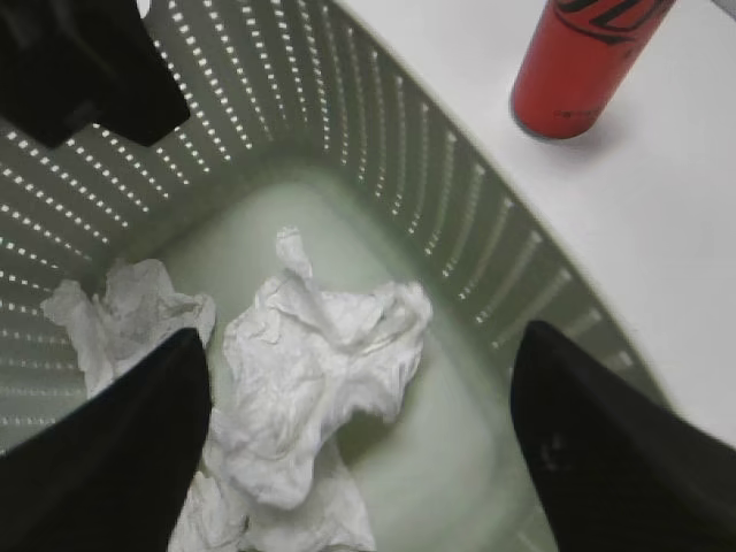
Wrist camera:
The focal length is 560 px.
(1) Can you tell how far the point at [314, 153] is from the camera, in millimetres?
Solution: 329 millimetres
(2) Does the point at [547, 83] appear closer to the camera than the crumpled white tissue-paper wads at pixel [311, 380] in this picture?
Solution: no
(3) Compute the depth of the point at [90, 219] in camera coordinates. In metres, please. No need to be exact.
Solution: 0.29 metres
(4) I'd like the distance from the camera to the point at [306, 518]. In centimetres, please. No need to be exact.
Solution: 25 centimetres
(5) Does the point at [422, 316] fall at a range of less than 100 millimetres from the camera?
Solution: no
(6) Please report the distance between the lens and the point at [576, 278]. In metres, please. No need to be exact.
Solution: 0.18 metres
